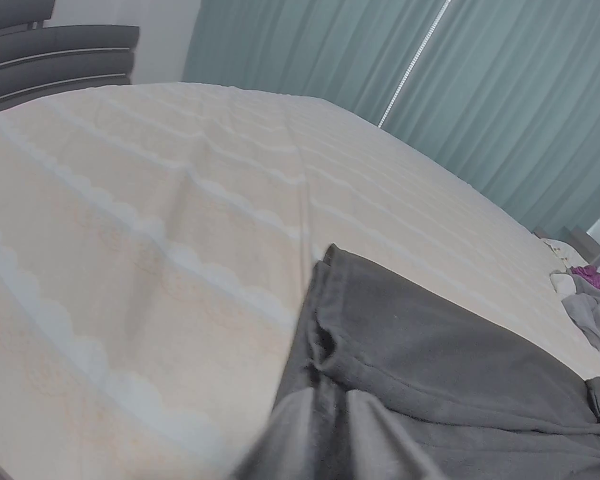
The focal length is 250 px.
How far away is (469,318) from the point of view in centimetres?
17.4

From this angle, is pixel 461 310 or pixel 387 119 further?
pixel 387 119

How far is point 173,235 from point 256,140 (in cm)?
23.1

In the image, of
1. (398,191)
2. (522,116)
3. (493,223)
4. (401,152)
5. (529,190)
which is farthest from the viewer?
(529,190)

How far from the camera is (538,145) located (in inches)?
42.84

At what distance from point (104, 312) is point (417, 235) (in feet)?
1.052

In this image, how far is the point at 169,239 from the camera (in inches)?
5.86

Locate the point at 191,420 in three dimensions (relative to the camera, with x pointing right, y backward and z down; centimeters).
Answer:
(-4.6, -8.1, 7.1)

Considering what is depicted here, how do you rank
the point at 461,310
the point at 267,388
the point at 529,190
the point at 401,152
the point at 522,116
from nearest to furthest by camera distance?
the point at 267,388, the point at 461,310, the point at 401,152, the point at 522,116, the point at 529,190

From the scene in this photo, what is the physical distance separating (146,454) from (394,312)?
15.5 cm

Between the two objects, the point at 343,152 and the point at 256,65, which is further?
the point at 256,65

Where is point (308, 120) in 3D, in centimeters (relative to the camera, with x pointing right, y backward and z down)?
(1.7, -59.2, -29.7)

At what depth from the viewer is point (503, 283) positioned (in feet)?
1.006

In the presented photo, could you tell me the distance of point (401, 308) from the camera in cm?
15.8

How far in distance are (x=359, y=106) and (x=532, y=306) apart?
1506mm

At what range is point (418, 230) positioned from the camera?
1.025 ft

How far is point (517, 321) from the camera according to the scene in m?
0.236

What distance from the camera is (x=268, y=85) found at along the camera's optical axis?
5.314 ft

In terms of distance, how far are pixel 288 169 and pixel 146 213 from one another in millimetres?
177

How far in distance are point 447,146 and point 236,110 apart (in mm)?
1407

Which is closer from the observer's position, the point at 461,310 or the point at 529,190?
the point at 461,310

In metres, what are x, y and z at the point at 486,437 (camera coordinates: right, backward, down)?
(0.114, -0.096, 0.122)

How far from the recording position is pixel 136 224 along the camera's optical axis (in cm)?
14.8
